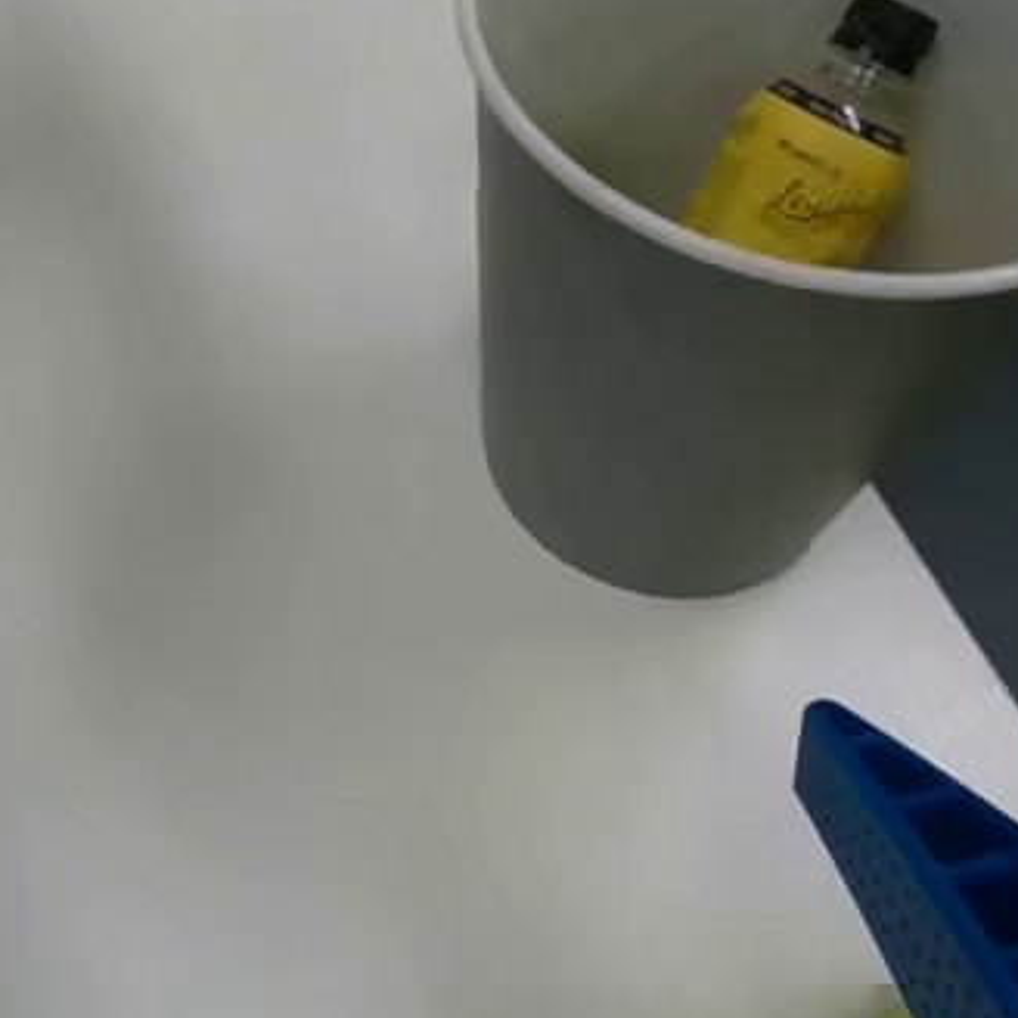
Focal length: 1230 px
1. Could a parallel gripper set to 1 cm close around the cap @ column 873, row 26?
no
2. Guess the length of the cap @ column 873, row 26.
I make the cap @ column 873, row 26 about 3.1 cm.
